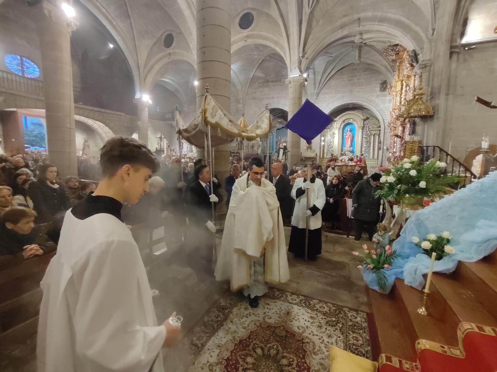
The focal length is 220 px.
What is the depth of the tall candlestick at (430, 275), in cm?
210.7
